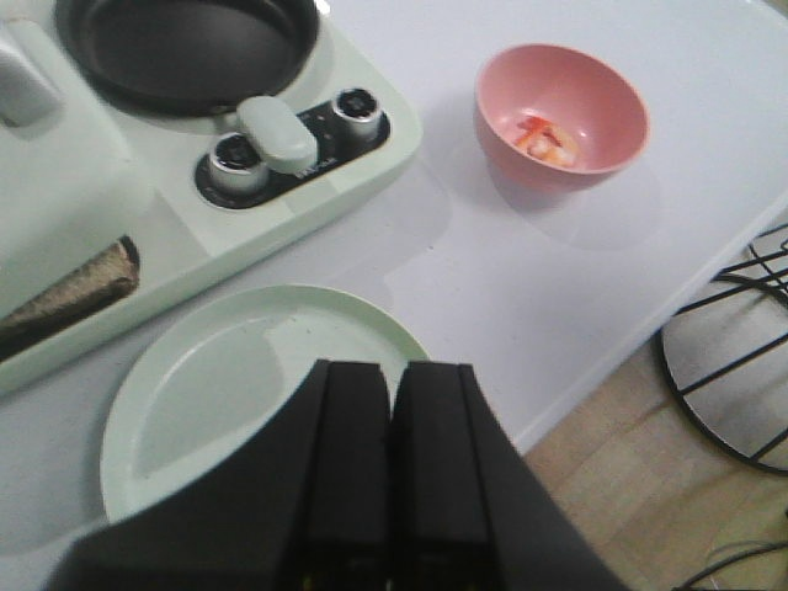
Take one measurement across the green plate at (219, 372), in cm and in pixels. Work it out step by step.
Real size ≈ 16.6 cm
Opposite edges: (104, 438), (383, 312)
Size in the image = √((383 − 104)² + (438 − 312)²) = 306 px
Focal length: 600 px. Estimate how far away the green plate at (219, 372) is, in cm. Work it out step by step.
Distance from the camera = focal length × real size / size in the image = 600 × 16.6 / 306 = 32.5 cm
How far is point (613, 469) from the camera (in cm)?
122.4
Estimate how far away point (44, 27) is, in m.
0.389
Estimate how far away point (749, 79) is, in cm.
61.0
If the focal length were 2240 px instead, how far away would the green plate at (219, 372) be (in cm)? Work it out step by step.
Distance from the camera = focal length × real size / size in the image = 2240 × 16.6 / 306 = 121.5 cm
